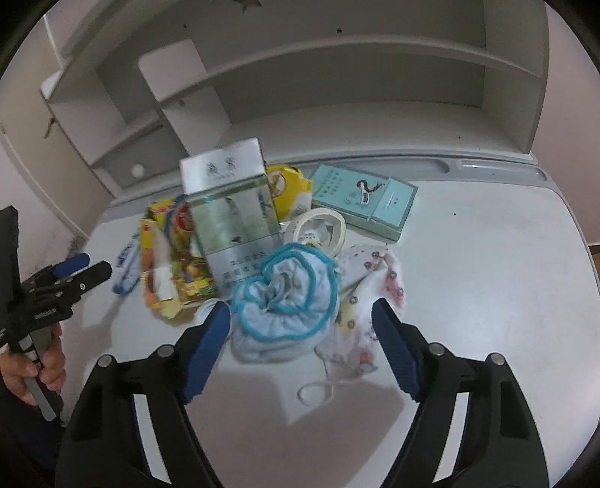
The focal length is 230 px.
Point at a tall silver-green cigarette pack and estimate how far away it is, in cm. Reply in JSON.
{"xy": [229, 210], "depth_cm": 14.3}
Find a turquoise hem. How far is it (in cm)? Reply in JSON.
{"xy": [285, 300], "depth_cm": 12.5}
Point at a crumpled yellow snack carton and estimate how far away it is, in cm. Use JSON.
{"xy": [169, 263], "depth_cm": 17.8}
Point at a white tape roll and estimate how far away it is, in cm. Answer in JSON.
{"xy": [319, 227], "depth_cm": 17.5}
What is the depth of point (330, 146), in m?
0.26
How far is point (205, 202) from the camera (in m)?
0.14
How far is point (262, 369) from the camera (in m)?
0.14
